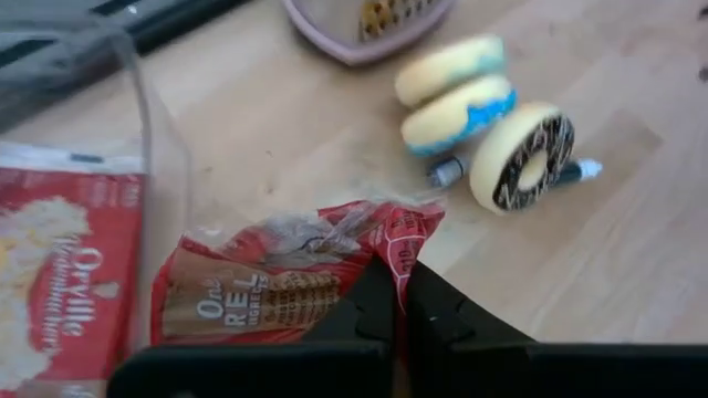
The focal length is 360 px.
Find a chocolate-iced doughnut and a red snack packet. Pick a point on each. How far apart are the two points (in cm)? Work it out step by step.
Chocolate-iced doughnut: pixel (522, 155), depth: about 23.2 cm
Red snack packet: pixel (70, 194), depth: about 23.2 cm
Difference across the image: about 29.7 cm
Depth difference = 23.2 - 23.2 = 0.0 cm
Distance = sqrt(difference across the image^2 + depth difference^2) = sqrt(29.7^2 + 0.0^2) = 29.7 cm
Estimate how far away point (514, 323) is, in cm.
25.7
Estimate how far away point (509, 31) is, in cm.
34.7
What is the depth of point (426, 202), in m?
0.282
